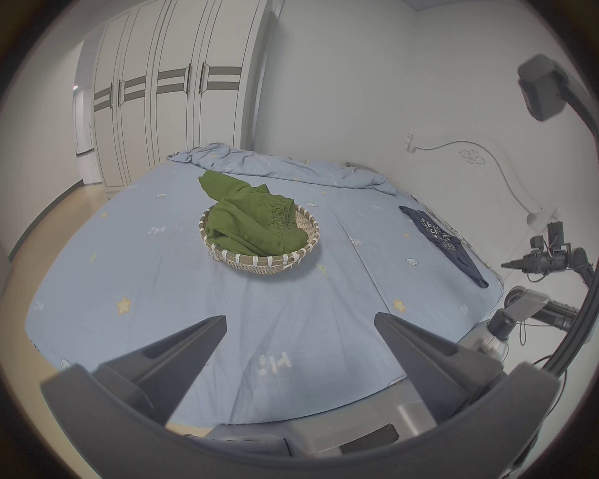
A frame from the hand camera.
> What's the camera's distance to point (363, 173)?
Approximately 110 cm
> does point (354, 284) sit closer to the lens than point (350, 123) does
Answer yes or no.
Yes
> What's the length of the vector from point (170, 128) to point (350, 123)?
Approximately 181 cm
> Can you tell how far point (196, 276) is from the camera?
Approximately 30 cm
> What's the distance to point (174, 283) from the camera position?
Approximately 27 cm
> Next, the distance between point (174, 283) and point (363, 173).
Approximately 125 cm
